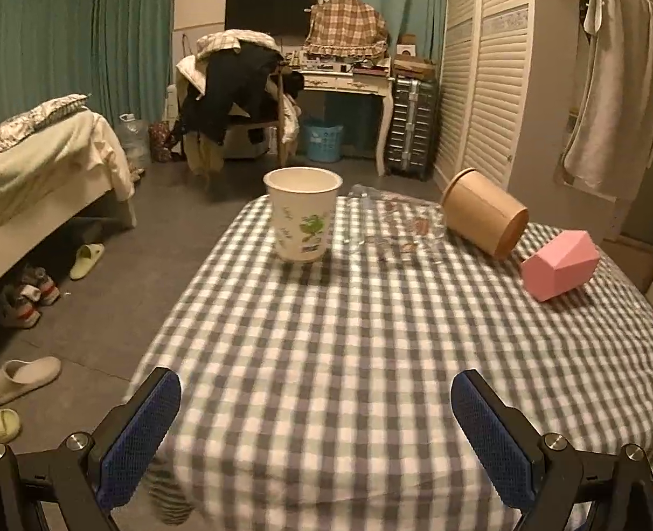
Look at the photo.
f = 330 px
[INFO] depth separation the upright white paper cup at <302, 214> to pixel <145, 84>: 215 centimeters.
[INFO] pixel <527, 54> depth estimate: 84 centimeters.
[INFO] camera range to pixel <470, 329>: 26 centimeters.
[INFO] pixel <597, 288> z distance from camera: 32 centimeters.
